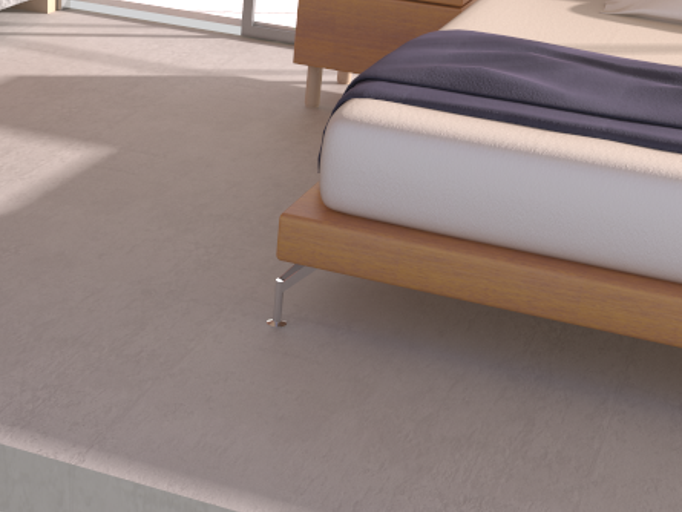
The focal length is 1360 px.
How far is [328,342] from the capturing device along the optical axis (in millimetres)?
3468

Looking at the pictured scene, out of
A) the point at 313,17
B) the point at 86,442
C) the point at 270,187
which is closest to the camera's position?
the point at 86,442

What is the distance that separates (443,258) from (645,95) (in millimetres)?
749

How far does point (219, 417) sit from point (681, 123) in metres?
1.36

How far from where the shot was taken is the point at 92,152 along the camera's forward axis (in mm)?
4666

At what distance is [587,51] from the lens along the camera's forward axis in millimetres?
4106

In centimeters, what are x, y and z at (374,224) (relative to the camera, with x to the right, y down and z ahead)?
(8, -8, 341)

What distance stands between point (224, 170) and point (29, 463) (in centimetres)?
194

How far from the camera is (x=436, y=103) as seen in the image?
347 cm

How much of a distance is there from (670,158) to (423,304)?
32.0 inches

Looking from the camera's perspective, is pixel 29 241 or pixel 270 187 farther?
pixel 270 187

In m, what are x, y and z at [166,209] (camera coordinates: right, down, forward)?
(-0.55, -0.15, 4.23)

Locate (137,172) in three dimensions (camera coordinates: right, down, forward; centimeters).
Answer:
(-68, -28, 452)

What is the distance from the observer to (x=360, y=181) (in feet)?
11.1

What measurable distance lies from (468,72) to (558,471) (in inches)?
45.4

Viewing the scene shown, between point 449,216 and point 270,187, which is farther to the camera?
point 270,187

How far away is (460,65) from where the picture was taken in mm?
3783

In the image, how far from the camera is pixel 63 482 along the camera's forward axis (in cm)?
283

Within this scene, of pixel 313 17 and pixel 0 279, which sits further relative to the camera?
pixel 313 17

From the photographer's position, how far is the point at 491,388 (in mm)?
3322

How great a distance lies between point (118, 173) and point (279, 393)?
5.08ft

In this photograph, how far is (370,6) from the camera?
5131 mm

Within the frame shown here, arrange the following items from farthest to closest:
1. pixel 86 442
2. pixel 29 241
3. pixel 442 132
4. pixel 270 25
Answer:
pixel 270 25
pixel 29 241
pixel 442 132
pixel 86 442
